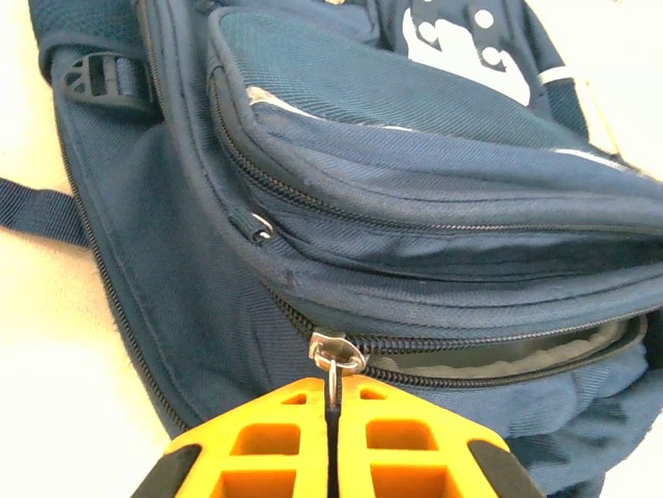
What's the distance to the bag at 414,176 from the camera position? Round it. That's 4 in.
The spot at 82,380 nearer to the lens than the spot at 308,381? Answer yes or no. no
Give an estimate of the distance between the spot at 433,275 and the spot at 184,452. Round it. Roughly 3 in in a straight line.
Work out how far the spot at 358,408 is from the camera's viewpoint. Round it. The camera is 3 in from the spot at 358,408.
Report the depth value at the spot at 433,275. Round it. 4 in, roughly.
Seen from the camera, which is farther off, the spot at 58,403 or the spot at 184,452? The more distant is the spot at 58,403.
